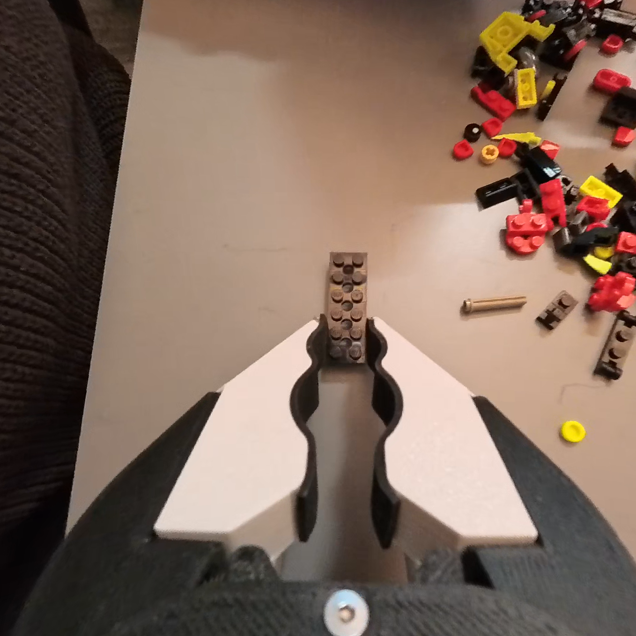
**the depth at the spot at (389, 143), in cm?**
18.7 centimeters

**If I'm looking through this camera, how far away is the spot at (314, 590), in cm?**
4.9 centimeters

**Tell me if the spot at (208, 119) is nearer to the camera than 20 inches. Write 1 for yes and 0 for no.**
1

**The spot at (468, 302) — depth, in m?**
0.152 meters

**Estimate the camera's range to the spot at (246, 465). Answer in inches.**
2.9 inches

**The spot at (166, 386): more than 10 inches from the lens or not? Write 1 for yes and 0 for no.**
0

